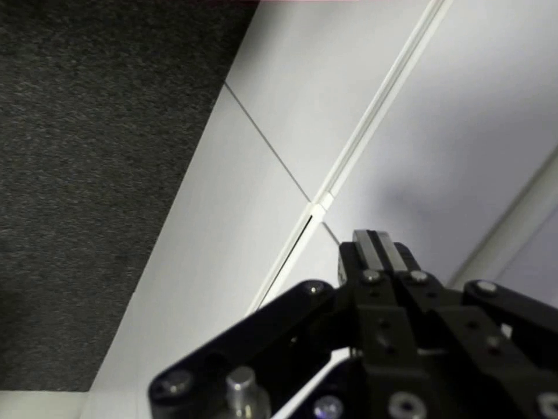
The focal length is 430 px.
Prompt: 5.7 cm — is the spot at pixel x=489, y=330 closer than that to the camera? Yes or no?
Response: No.

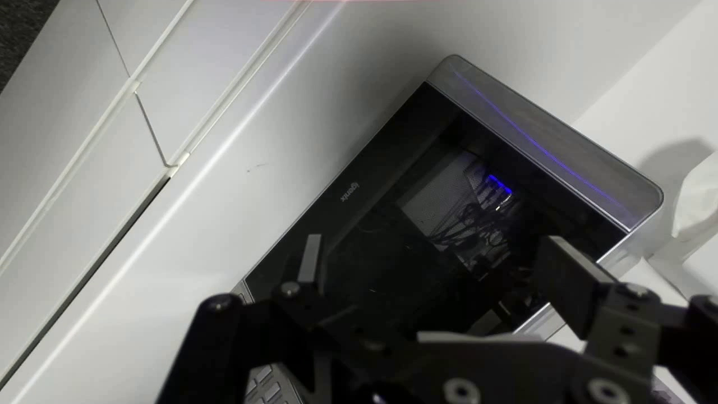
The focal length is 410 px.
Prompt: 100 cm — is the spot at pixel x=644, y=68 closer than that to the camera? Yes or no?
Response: Yes.

